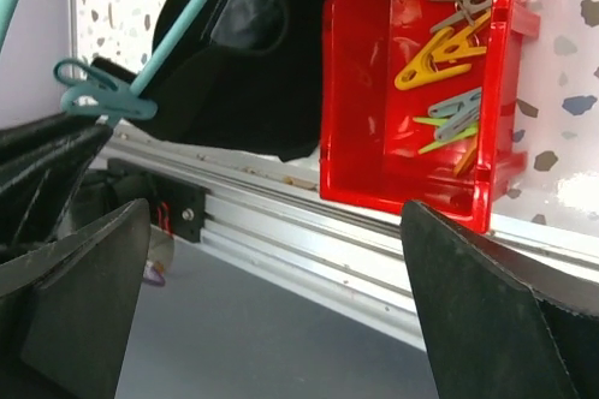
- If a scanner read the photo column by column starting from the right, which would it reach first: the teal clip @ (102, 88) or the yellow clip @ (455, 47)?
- the yellow clip
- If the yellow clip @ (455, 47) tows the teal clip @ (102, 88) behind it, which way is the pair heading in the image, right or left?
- right
